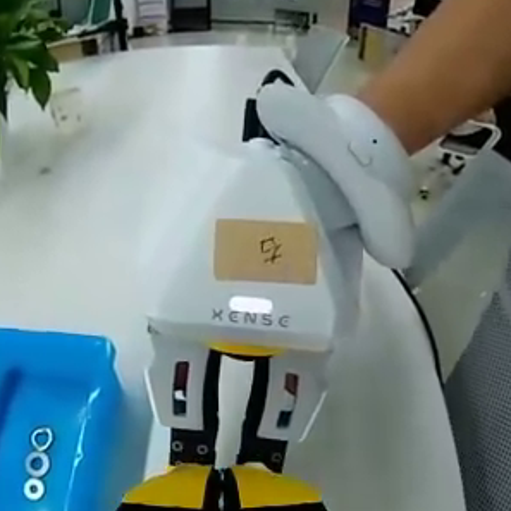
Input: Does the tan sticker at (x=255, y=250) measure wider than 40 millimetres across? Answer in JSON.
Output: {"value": false}
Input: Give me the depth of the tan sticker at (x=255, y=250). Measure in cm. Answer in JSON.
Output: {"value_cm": 8.9}
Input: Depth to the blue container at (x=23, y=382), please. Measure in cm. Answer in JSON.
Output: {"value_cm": 26.2}
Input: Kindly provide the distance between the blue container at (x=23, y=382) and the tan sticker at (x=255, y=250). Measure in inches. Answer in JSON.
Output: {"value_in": 10.0}
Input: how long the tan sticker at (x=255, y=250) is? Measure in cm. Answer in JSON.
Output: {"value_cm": 2.5}
